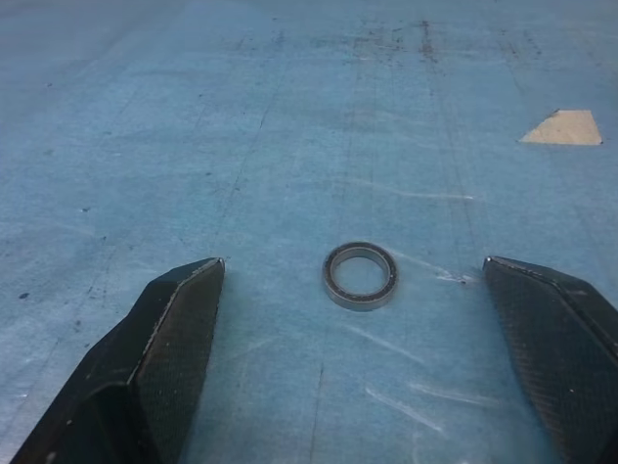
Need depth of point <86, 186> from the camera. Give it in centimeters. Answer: Roughly 15 cm.
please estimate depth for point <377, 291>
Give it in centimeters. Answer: Point <377, 291> sits about 11 cm away.
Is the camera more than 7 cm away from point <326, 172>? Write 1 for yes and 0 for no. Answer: 1
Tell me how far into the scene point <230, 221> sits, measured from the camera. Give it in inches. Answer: Roughly 5 in from the viewpoint.
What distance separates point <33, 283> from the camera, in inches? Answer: I'd say 5 in.
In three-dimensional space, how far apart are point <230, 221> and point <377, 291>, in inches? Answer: That's roughly 2 in.
